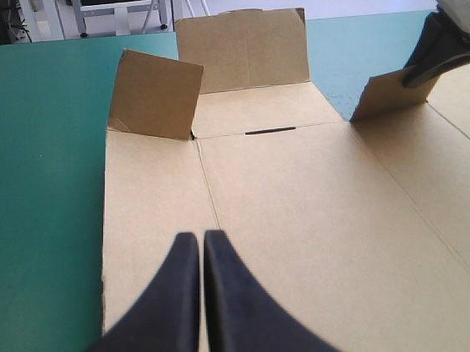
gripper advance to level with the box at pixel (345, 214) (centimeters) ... 22.3
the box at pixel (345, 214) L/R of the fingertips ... right
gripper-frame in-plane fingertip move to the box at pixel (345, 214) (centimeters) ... right 13.1, down 11.0
